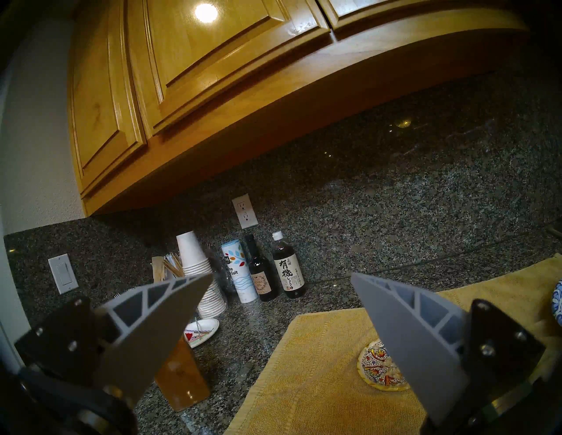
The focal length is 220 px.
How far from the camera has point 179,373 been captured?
306 mm

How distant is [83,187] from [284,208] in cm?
66.8

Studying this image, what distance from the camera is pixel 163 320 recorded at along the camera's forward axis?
7.4 centimetres

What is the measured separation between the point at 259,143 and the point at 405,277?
52.7cm

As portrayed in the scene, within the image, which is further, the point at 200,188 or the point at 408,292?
the point at 200,188

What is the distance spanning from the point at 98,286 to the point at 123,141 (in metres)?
0.496

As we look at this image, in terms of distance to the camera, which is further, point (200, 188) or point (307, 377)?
point (200, 188)

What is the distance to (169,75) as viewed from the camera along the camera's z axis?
15.71 inches

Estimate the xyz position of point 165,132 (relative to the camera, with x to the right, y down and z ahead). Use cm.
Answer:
(-26.1, -19.5, 45.5)

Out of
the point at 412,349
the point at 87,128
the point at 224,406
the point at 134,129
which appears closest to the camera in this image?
the point at 412,349

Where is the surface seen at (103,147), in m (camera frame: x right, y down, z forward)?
(-0.498, -0.201, 0.522)

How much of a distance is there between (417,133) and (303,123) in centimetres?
30.3

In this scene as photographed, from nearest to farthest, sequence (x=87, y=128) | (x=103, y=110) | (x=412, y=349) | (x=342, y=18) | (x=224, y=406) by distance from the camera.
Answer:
(x=412, y=349), (x=342, y=18), (x=224, y=406), (x=103, y=110), (x=87, y=128)

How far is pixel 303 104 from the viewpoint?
407 millimetres

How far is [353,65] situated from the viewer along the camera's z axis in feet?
1.008

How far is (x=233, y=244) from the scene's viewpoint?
0.705 metres

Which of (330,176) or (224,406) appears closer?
(224,406)

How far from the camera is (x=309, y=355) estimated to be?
0.366 metres

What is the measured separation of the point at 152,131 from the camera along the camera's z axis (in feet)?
1.466

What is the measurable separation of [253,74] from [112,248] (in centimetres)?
75.3

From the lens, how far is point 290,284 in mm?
622

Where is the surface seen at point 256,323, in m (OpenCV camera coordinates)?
(-0.063, 0.281, 0.553)

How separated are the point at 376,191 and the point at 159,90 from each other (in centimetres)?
59.2
